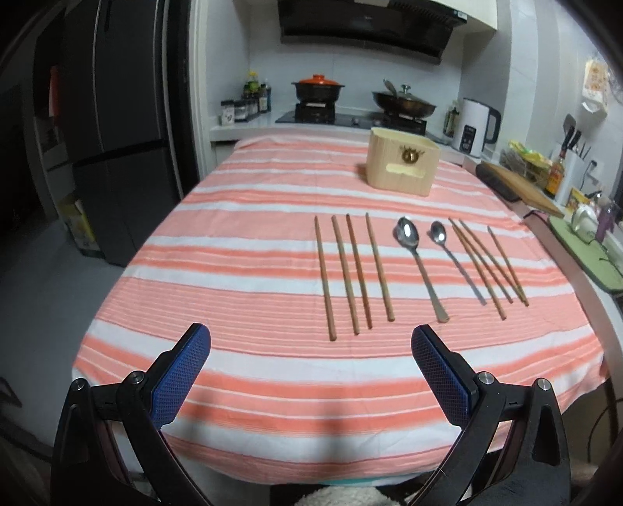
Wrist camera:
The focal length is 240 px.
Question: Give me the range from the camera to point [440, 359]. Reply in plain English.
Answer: It's 77 mm away.

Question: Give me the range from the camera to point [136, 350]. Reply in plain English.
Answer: It's 202 mm away.

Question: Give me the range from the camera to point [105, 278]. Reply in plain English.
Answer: It's 1224 mm away.

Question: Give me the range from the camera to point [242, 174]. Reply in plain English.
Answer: It's 559 mm away.

